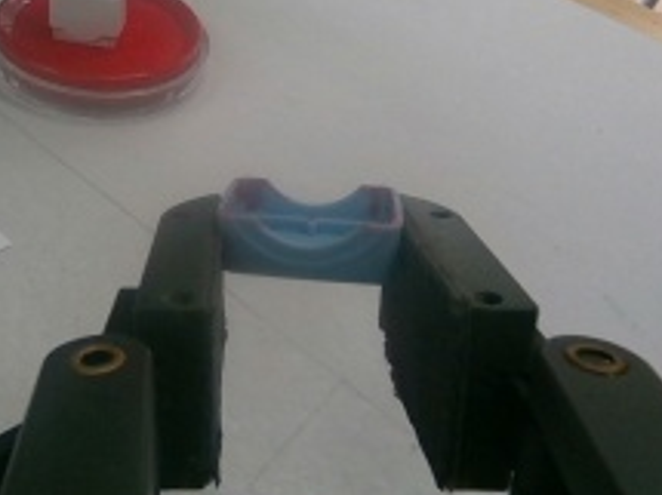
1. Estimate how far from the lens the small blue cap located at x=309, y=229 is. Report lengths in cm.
8.4
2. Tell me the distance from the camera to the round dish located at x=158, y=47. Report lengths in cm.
23.5
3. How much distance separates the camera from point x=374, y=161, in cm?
24.0
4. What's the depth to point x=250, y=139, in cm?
23.2
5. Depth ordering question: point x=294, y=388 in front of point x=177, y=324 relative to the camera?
No
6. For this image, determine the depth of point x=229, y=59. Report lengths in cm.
26.2
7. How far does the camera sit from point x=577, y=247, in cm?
23.6
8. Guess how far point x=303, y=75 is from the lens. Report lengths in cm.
26.8
